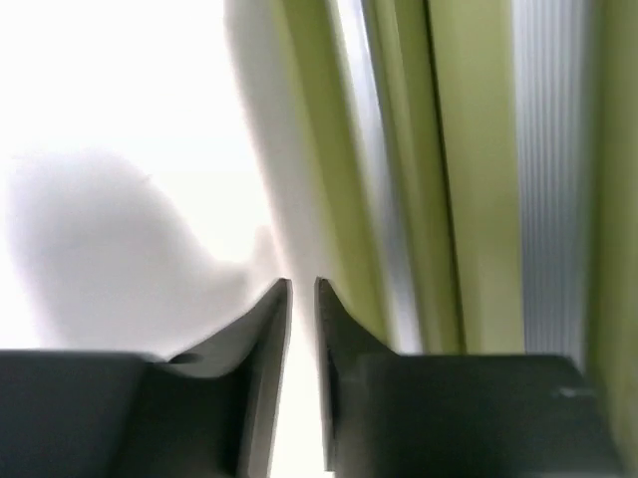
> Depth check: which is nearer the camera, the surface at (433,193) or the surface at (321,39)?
surface at (433,193)
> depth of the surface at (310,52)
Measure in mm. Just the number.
159
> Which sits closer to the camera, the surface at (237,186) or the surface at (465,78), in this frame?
surface at (465,78)
